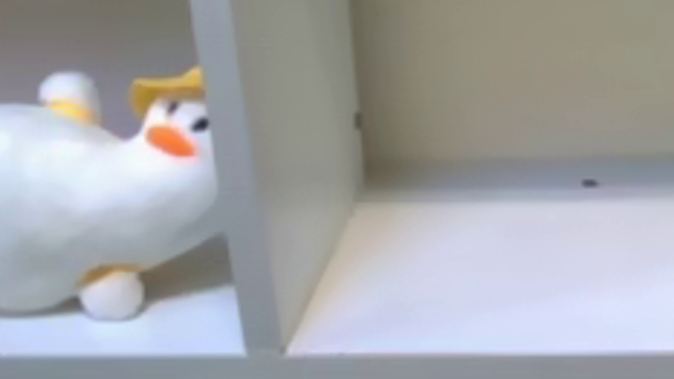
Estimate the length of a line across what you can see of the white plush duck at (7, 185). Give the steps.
Physical size ≈ 8.0 cm
Endpoints: (6, 106), (10, 312)
Apparent size = √((10 - 6)² + (312 - 106)²) = 206 px
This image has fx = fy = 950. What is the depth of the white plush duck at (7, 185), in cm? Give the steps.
Depth = focal length · physical size / apparent size = 950 · 8.0 / 206 = 36.9 cm
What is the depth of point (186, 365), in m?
0.344
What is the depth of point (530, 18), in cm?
46.8
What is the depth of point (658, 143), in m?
0.494
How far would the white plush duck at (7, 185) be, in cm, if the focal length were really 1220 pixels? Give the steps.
Depth = focal length · physical size / apparent size = 1220 · 8.0 / 206 = 47.4 cm
